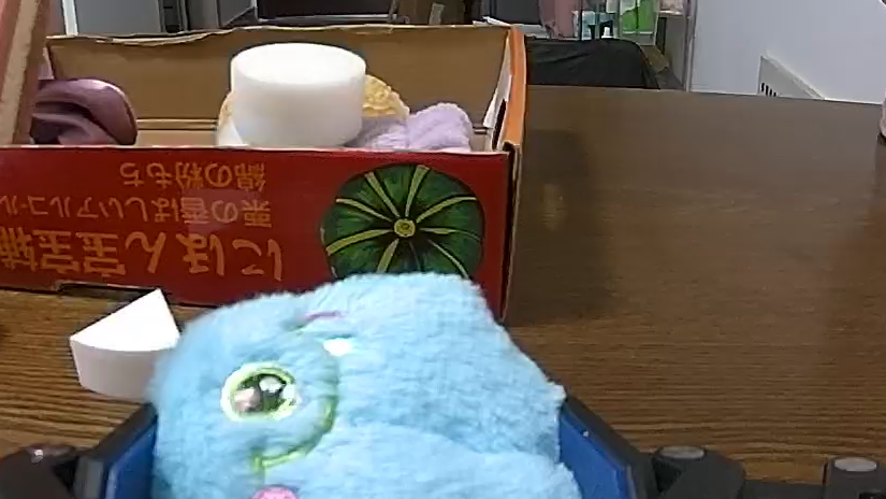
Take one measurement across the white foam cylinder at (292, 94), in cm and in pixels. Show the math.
True size ≈ 5.7 cm
Edges: (233, 93), (364, 96)
Apparent size = √((364 - 233)² + (96 - 93)²) = 131 px
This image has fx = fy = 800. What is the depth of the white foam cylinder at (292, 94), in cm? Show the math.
Distance from the camera = focal length · true size / apparent size = 800 · 5.7 / 131 = 34.8 cm
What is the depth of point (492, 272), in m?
0.290
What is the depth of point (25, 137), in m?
0.335
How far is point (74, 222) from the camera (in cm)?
31.4
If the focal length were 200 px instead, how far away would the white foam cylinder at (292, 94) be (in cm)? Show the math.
Distance from the camera = focal length · true size / apparent size = 200 · 5.7 / 131 = 8.7 cm
